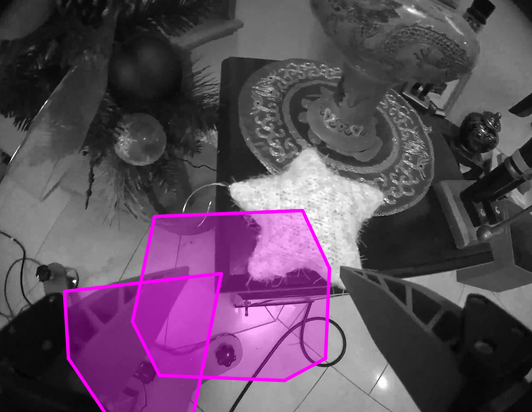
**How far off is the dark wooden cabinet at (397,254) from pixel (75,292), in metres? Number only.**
1.030

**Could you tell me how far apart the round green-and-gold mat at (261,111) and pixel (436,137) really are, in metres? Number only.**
0.255

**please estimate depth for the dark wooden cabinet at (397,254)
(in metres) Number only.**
0.204

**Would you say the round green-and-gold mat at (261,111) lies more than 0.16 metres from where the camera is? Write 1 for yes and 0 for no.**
1

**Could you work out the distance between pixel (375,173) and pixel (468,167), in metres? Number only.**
1.300

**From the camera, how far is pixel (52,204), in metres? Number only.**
0.849

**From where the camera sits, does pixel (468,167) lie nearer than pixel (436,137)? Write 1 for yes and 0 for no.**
0

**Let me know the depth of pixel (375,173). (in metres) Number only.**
0.240

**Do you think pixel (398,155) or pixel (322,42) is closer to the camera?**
pixel (398,155)

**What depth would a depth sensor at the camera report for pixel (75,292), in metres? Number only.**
0.720

